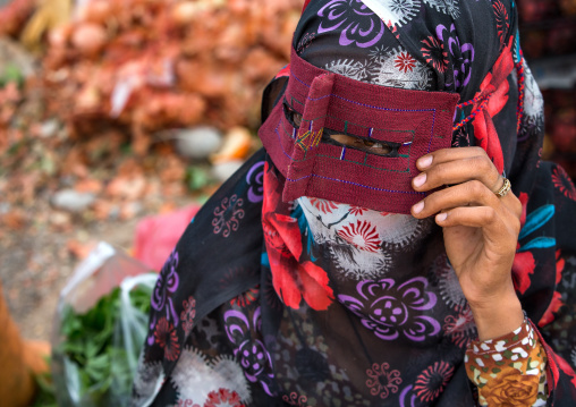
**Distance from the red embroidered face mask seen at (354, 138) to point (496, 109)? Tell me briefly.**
Around 14.9 cm.

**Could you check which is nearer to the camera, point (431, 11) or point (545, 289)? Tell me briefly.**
Looks like point (431, 11).

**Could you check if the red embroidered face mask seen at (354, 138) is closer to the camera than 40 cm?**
no

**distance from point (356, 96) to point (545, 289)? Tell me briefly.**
Close to 30.4 cm.

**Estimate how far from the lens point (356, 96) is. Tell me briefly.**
Around 73.0 cm.

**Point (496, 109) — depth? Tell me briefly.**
Around 80.1 cm.

